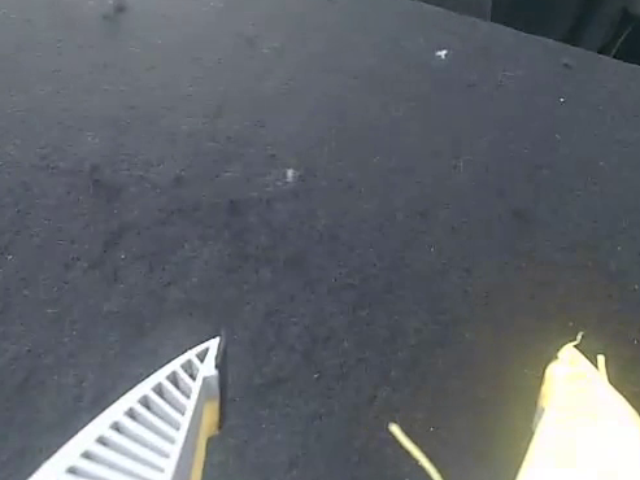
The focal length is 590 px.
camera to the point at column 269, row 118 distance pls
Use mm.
318
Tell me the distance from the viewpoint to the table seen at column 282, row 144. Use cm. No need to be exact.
30
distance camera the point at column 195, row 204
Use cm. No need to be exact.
27
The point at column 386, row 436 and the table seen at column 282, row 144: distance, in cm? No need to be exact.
16
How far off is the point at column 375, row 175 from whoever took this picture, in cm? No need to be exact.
29
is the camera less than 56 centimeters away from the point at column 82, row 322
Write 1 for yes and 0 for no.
1
